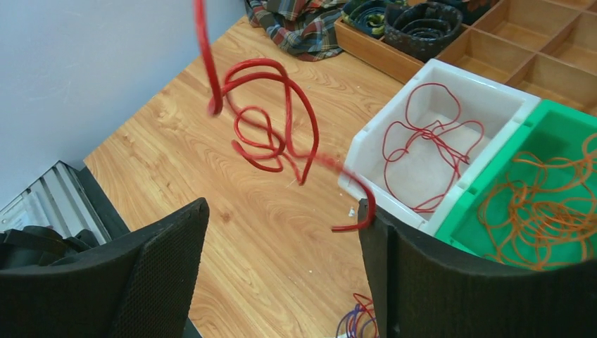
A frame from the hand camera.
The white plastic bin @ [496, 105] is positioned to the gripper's right.
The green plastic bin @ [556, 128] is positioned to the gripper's right.
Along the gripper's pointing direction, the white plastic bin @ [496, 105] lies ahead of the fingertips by 179 mm.
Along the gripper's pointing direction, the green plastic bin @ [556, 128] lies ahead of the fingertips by 135 mm.
